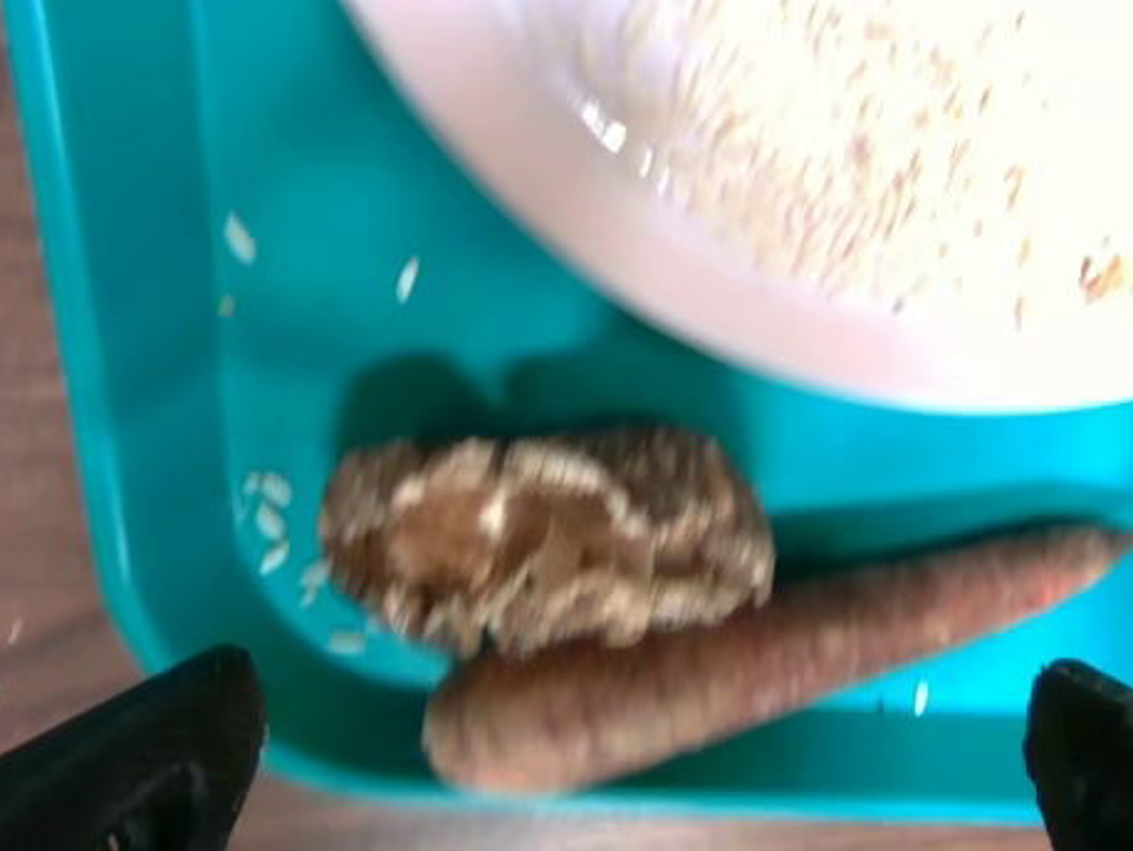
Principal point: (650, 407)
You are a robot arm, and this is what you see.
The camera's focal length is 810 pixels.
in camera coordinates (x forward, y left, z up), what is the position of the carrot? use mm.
(127, 14, -49)

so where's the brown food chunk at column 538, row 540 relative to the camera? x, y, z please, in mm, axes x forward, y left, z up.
(120, 16, -20)

